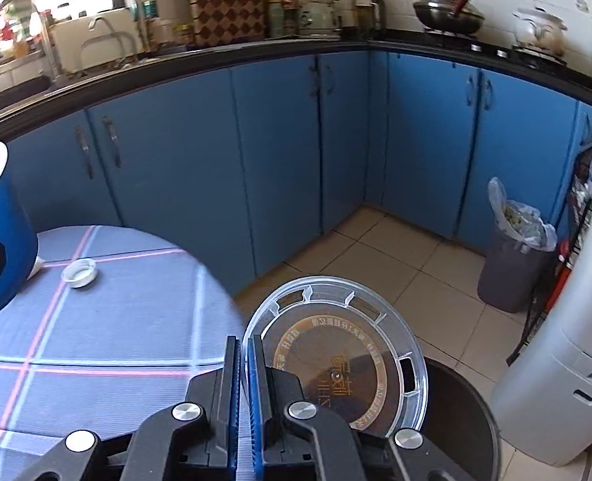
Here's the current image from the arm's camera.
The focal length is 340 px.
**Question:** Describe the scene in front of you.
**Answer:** You are in a kitchen with a dark countertop running along two walls above a row of cupboards and a tiled floor. A table with a checked covering is on the left, and your gripper is holding a round see-through lid above a dark open container. Further back there is a bin with a plastic liner, and cookware sits on the stove at the upper right.

**Question:** Would you say the plaid table at (88, 354) or the dark bin at (463, 414) is farther from the camera? Tell me briefly.
**Answer:** The dark bin is farther.

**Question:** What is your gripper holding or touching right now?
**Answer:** The gripper is holding a round, clear plastic lid with gold printing on it.

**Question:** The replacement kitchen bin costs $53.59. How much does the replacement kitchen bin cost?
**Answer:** $53.59

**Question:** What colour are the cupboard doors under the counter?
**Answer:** Blue

